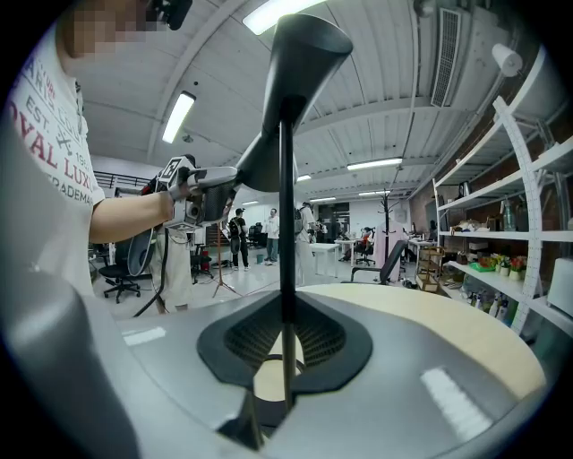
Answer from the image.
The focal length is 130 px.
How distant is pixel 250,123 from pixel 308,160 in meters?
1.83 m
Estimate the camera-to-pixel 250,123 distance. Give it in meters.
1.99 m
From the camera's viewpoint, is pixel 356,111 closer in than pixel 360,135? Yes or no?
Yes
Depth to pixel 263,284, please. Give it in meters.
2.55 m
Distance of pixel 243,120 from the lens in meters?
1.91 m
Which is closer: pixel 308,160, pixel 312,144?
Pixel 312,144
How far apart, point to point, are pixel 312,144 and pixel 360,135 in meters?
1.00 m
